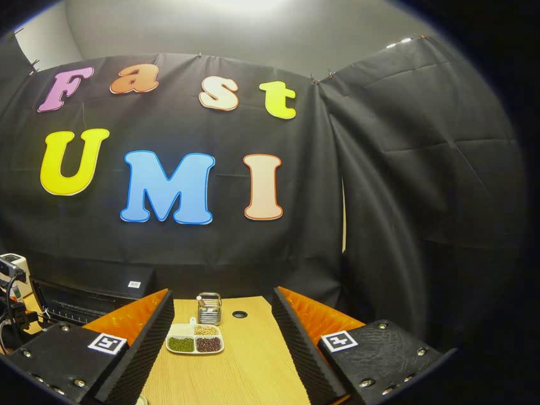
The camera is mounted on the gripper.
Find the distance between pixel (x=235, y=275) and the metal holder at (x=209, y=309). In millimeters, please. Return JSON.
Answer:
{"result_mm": 216}
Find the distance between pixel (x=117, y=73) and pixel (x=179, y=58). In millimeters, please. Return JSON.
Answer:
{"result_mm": 334}
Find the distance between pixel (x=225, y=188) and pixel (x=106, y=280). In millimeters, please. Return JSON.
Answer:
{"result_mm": 531}
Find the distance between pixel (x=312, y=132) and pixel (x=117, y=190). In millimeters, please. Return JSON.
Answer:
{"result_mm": 920}
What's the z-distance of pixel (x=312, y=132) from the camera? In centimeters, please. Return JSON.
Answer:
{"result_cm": 96.9}
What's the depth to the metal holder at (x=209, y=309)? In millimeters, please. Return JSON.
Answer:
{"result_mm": 520}
